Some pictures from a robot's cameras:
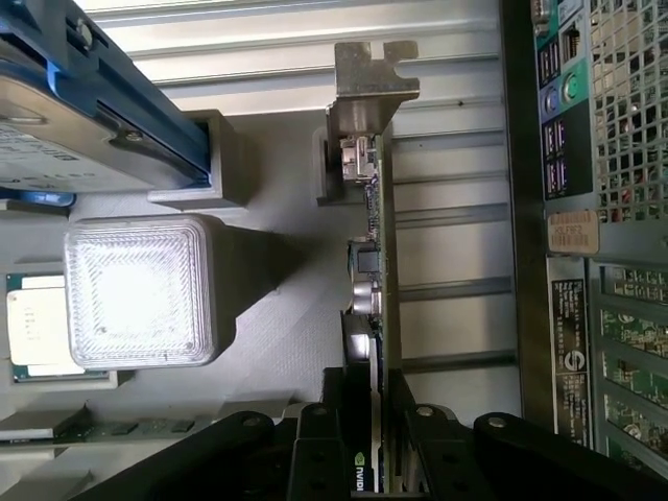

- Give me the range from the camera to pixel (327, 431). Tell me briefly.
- 10.1 centimetres or so.
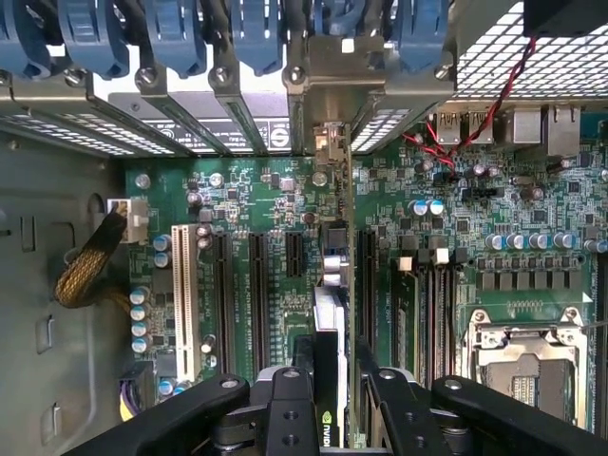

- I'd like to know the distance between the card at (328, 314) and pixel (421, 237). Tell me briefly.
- ~9.3 centimetres
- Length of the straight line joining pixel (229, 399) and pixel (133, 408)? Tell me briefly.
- The distance is about 11.5 centimetres.
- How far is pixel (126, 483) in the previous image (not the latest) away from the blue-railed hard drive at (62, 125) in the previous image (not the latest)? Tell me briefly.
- roughly 9.1 centimetres
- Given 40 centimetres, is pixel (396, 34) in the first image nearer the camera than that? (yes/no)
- yes
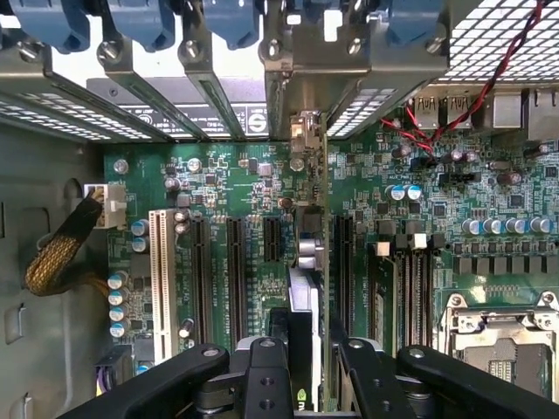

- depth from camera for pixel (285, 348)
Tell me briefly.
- About 11.1 centimetres from the camera.
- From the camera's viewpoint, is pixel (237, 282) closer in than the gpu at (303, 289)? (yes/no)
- no
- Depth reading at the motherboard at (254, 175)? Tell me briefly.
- Maybe 19.5 centimetres.
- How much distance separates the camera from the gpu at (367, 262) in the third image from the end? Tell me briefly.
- 15.3 centimetres from the camera.
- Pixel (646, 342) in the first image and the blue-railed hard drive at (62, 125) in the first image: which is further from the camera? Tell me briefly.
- Pixel (646, 342) in the first image is deeper.
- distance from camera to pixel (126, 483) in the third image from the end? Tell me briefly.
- Close to 8.0 centimetres.
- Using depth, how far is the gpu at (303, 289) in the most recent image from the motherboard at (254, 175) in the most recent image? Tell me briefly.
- Close to 7.6 centimetres.
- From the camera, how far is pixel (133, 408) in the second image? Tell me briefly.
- The camera is 18.5 centimetres from pixel (133, 408) in the second image.
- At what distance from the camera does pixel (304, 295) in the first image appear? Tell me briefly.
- It's 21.5 centimetres away.
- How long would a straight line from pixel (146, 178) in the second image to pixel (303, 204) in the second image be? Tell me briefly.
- That's roughly 8.9 centimetres.
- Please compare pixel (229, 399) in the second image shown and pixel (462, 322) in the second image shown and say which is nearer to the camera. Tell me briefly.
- Pixel (229, 399) in the second image shown is nearer.
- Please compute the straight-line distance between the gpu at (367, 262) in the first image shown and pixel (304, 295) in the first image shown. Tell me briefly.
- Close to 7.0 centimetres.
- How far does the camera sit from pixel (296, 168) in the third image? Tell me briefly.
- That's 19.4 centimetres.
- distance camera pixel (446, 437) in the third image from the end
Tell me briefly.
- It's 10.2 centimetres away.
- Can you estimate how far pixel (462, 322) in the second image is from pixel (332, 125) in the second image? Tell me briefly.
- About 14.5 centimetres.
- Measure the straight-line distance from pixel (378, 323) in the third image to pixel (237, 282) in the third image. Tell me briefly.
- Close to 8.5 centimetres.
